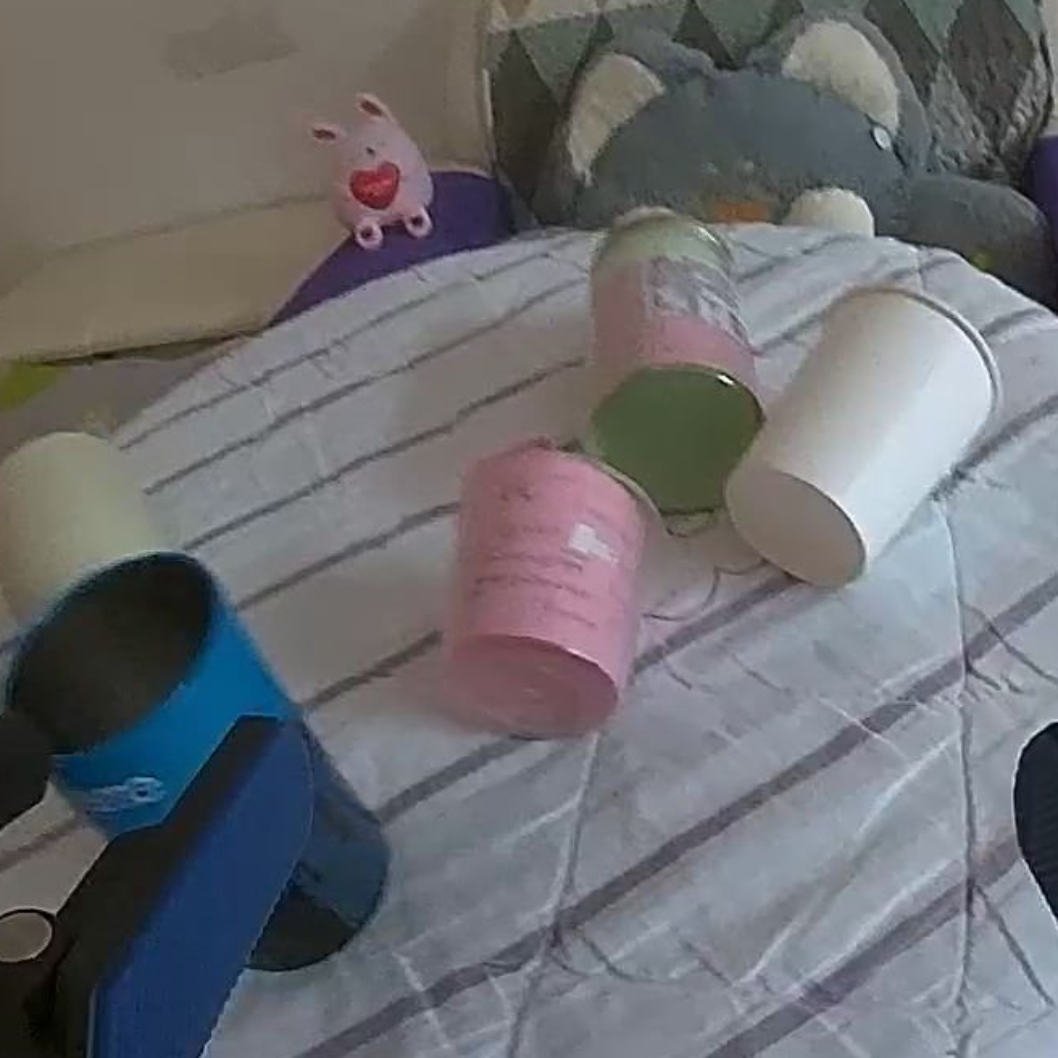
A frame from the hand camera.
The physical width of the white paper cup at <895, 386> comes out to 2 inches.
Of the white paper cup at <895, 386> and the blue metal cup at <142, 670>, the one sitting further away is the white paper cup.
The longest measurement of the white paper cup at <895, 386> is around 4 inches.
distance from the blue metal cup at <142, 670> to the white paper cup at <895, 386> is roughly 10 inches
